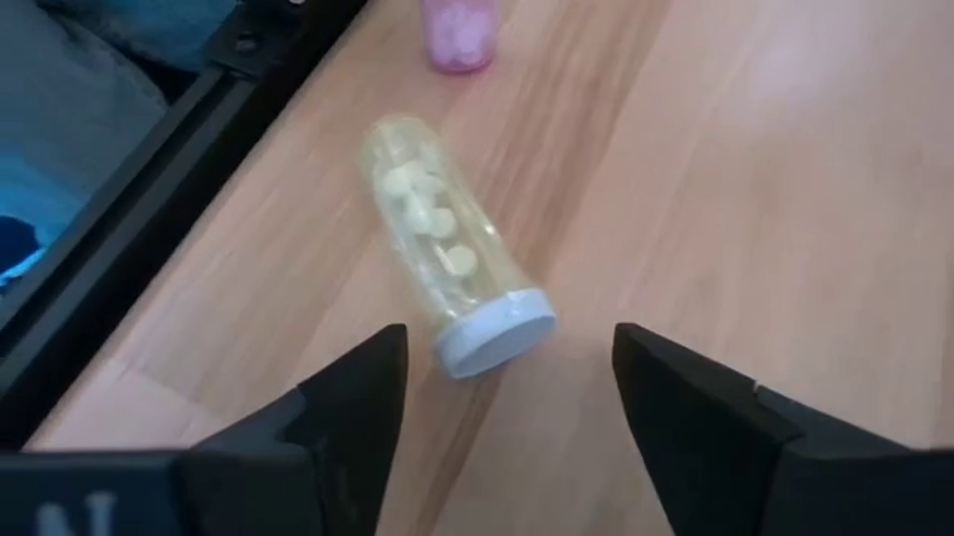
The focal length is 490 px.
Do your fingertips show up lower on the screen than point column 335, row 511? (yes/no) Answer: No.
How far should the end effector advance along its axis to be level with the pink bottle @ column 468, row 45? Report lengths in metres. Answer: The pink bottle @ column 468, row 45 is 0.061 metres ahead.
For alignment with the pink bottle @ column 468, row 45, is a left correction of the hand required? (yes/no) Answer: yes
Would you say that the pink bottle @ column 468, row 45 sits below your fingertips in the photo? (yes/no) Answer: No.
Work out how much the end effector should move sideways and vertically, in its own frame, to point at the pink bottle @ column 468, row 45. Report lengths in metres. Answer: You'd move 0.012 metres to the left and 0.067 metres up.
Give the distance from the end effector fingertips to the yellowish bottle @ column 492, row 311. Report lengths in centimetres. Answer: Approximately 1.4 centimetres.
